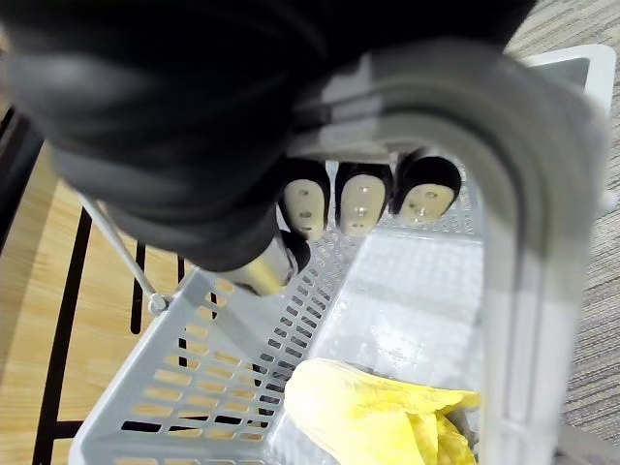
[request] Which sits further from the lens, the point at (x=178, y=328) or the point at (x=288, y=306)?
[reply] The point at (x=288, y=306).
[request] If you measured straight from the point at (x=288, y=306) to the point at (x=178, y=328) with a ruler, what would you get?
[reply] About 11.7 cm.
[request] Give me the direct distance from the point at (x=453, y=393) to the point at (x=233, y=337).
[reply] About 20.0 cm.
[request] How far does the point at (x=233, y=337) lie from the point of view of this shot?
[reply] About 28.3 cm.
